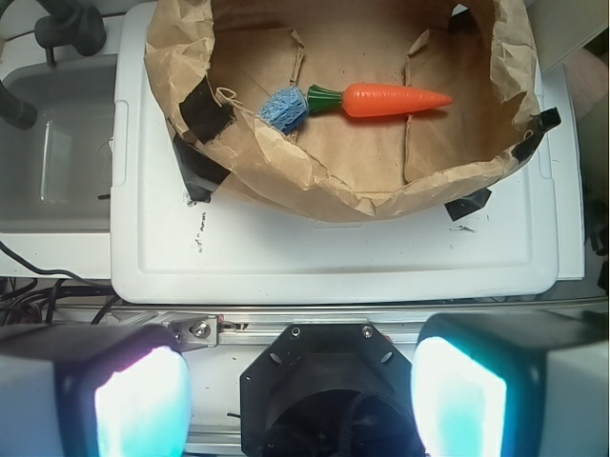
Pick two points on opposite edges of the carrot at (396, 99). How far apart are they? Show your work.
Real size ≈ 12.4 cm
Edges: (308, 99), (452, 99)
Size in the image = 452 - 308 = 144 px
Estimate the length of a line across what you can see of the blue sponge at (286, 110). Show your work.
Real size ≈ 3.3 cm
Edges: (272, 96), (300, 123)
Size in the image = √((300 - 272)² + (123 - 96)²) = 39 px
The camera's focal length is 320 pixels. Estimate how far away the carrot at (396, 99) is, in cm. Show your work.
Distance from the camera = focal length · real size / size in the image = 320 · 12.4 / 144 = 27.6 cm
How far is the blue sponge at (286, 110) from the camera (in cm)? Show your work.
Distance from the camera = focal length · real size / size in the image = 320 · 3.3 / 39 = 27.1 cm
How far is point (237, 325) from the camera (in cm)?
27.8
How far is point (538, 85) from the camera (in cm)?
27.9
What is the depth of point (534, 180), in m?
0.279
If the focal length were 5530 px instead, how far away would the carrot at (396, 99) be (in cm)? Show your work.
Distance from the camera = focal length · real size / size in the image = 5530 · 12.4 / 144 = 476.2 cm
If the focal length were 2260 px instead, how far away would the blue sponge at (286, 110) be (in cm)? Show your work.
Distance from the camera = focal length · real size / size in the image = 2260 · 3.3 / 39 = 191.2 cm
